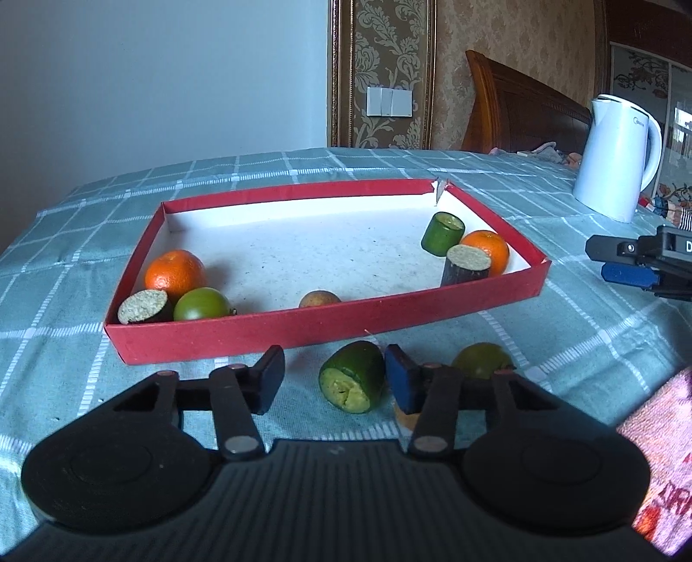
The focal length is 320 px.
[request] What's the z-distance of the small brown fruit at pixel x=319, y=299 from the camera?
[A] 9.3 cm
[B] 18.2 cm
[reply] [B]
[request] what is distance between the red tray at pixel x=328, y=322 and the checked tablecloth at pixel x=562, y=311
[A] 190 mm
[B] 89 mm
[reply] [A]
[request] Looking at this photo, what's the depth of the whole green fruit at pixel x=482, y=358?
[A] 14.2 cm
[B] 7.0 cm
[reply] [A]
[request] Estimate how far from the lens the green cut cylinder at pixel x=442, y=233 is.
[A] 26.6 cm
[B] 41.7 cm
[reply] [A]
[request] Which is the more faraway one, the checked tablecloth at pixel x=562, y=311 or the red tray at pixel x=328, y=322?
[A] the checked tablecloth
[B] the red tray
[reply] [A]
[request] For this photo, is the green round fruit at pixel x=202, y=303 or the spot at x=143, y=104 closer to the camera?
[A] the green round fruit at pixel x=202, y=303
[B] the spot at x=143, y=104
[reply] [A]
